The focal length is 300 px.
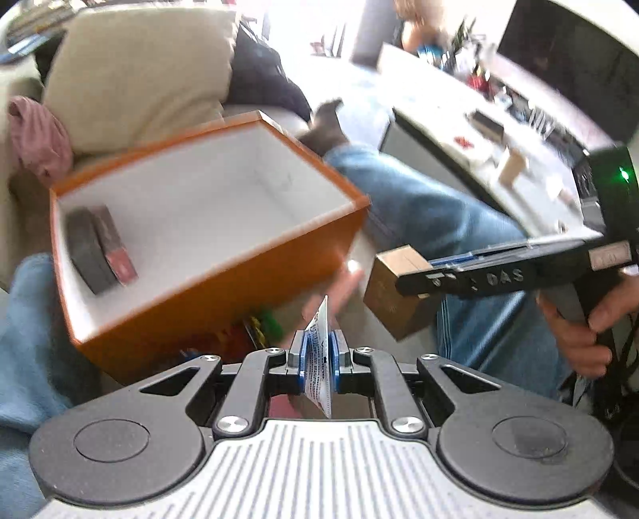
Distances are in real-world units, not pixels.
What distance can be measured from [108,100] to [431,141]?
78.7 centimetres

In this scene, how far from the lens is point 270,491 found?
4.2cm

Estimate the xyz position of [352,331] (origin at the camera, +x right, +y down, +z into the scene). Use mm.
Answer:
(37, 71, 336)

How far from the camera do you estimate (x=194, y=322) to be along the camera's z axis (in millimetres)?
225

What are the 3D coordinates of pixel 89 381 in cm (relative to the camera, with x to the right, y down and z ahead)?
(-21.5, 10.4, 20.1)

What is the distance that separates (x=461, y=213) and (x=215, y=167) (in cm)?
32.7

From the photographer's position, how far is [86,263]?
9.19 inches

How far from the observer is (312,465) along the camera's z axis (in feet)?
0.16

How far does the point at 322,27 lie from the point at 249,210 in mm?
2967

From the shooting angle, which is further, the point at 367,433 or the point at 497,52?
the point at 497,52

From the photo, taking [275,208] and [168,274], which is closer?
[168,274]

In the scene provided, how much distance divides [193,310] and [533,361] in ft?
1.06

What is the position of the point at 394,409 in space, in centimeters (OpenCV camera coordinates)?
(1.8, 3.5, 6.7)

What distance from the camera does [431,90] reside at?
6.407ft

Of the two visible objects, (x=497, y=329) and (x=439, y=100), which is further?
(x=439, y=100)

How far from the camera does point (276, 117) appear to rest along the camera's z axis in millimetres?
588

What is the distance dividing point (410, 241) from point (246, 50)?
60.3cm

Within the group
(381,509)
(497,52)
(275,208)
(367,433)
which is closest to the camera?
(381,509)

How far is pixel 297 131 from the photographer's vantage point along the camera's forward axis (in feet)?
1.89

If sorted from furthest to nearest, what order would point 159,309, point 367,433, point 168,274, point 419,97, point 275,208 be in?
point 419,97 → point 275,208 → point 168,274 → point 159,309 → point 367,433

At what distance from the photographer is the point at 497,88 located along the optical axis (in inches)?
65.06

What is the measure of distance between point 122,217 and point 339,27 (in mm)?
2902

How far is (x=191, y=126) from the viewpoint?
45.6 cm
